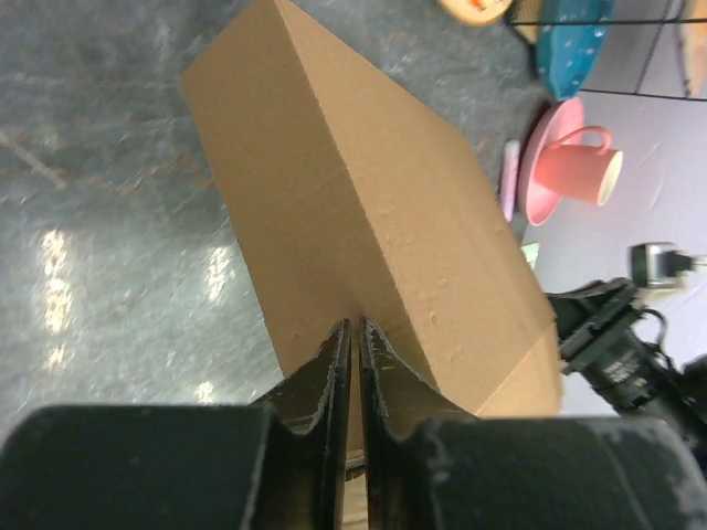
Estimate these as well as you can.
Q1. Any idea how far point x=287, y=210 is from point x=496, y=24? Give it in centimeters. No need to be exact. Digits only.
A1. 41

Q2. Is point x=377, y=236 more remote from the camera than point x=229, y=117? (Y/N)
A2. N

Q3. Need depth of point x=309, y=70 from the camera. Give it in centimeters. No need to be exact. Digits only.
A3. 16

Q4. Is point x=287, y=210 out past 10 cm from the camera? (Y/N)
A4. Y

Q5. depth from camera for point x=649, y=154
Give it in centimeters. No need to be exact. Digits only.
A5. 67

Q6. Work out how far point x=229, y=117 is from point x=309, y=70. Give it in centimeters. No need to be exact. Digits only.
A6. 4

